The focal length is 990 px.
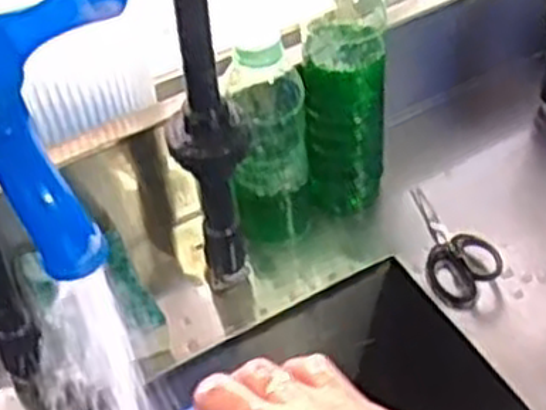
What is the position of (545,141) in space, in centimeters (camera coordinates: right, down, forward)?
(23.4, -5.5, 83.6)

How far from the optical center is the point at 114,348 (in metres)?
0.329

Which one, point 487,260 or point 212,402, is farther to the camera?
point 487,260

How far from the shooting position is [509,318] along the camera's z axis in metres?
0.680

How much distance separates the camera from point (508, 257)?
2.335ft

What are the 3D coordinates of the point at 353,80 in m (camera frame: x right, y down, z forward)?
(0.056, -0.087, 0.683)

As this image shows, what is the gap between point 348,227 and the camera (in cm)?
75.6

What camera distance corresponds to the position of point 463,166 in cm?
77.4

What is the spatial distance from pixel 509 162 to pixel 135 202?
1.015ft

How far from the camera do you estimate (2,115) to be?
29.0 cm

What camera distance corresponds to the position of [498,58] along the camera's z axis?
86.7cm

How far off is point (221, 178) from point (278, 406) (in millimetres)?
242

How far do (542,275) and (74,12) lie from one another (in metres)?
0.511

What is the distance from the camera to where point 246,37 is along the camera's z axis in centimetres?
85.0

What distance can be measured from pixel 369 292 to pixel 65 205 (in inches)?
17.98

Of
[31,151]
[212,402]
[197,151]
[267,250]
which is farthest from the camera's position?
[267,250]

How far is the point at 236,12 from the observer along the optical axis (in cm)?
83.4

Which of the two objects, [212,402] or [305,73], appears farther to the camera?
[305,73]

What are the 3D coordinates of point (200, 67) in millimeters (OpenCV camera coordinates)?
(-42, -80, 575)

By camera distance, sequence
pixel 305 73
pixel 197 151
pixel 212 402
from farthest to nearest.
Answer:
1. pixel 305 73
2. pixel 197 151
3. pixel 212 402

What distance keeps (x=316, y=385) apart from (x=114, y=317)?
14.6 centimetres

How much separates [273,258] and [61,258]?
1.472 feet

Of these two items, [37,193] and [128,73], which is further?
[128,73]
